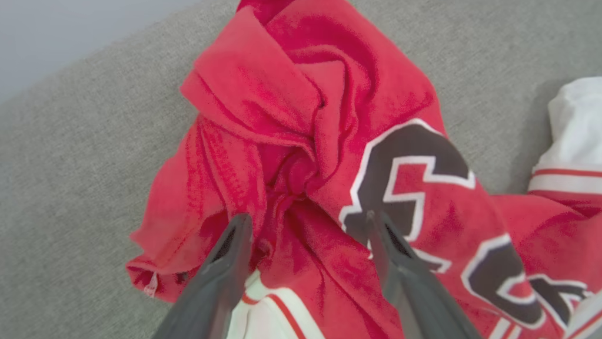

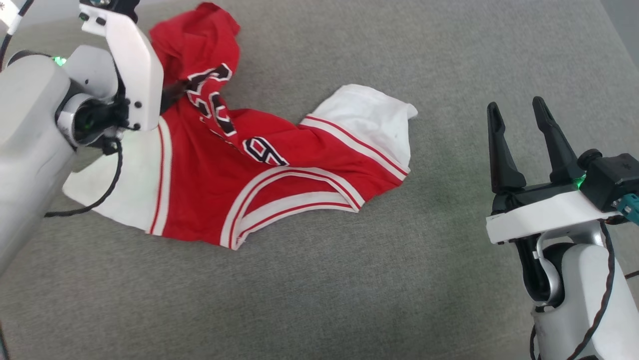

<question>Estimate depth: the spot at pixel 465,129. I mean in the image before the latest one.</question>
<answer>about 0.192 m</answer>
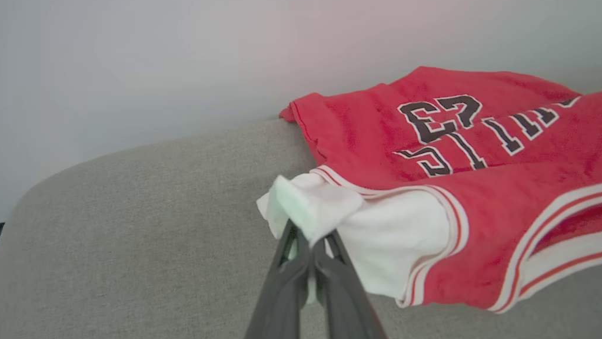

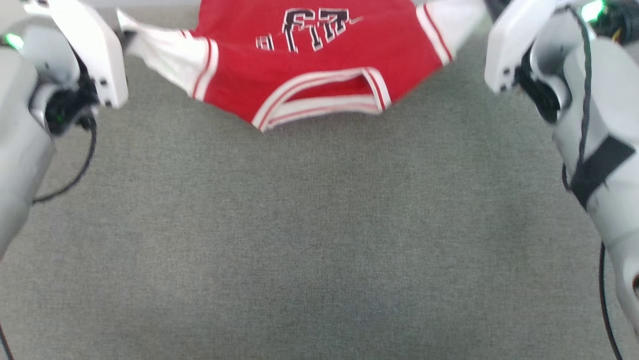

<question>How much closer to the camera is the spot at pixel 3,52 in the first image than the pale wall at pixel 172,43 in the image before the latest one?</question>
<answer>0.088 m</answer>
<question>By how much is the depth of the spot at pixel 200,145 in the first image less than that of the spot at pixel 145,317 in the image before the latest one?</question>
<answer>0.099 m</answer>
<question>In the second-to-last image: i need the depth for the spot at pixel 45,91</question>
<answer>about 0.365 m</answer>
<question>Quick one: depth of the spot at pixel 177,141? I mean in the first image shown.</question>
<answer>about 0.177 m</answer>
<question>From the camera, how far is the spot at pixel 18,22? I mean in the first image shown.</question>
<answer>about 0.252 m</answer>
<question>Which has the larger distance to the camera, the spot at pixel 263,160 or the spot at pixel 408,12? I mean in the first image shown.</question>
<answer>the spot at pixel 408,12</answer>
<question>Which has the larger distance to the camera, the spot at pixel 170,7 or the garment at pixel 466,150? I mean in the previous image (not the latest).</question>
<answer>the spot at pixel 170,7</answer>
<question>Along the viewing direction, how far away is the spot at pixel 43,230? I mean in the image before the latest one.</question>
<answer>about 0.274 m</answer>
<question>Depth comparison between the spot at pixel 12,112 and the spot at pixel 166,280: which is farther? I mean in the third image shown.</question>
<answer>the spot at pixel 12,112</answer>
